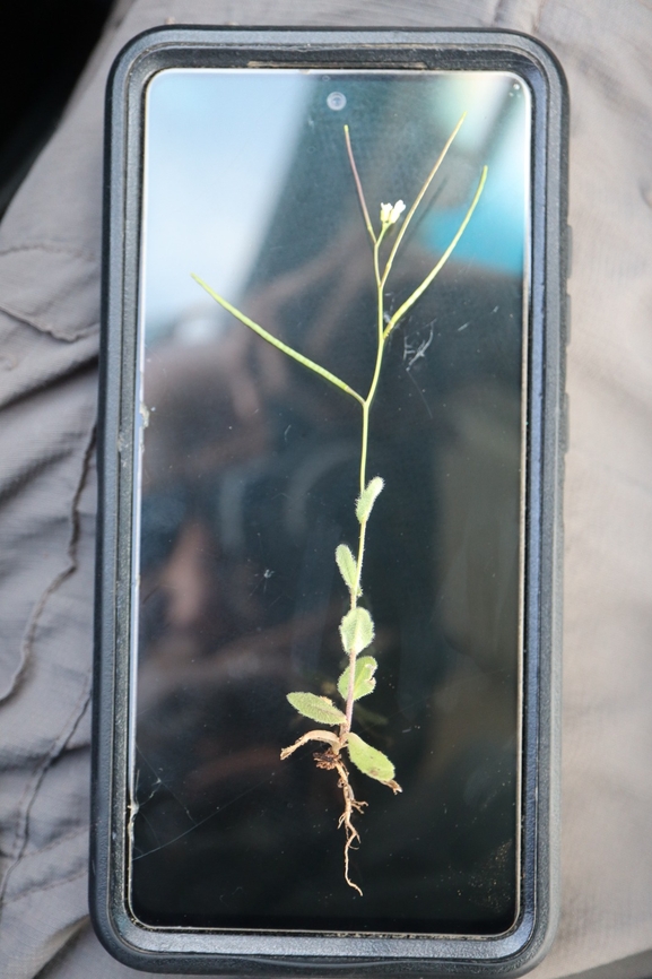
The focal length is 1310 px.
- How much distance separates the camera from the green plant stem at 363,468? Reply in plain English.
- Seen from the camera, the green plant stem at 363,468 lies at a depth of 23.3 cm.
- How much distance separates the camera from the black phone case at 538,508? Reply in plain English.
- Seen from the camera, the black phone case at 538,508 lies at a depth of 23.1 cm.
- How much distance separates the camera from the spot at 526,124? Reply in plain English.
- Seen from the camera, the spot at 526,124 lies at a depth of 23.1 cm.
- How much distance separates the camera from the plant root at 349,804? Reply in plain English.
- Seen from the camera, the plant root at 349,804 lies at a depth of 23.2 cm.
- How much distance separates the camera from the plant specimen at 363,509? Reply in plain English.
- Seen from the camera, the plant specimen at 363,509 lies at a depth of 23.1 cm.
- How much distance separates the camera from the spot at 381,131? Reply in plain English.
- Seen from the camera, the spot at 381,131 lies at a depth of 23.2 cm.
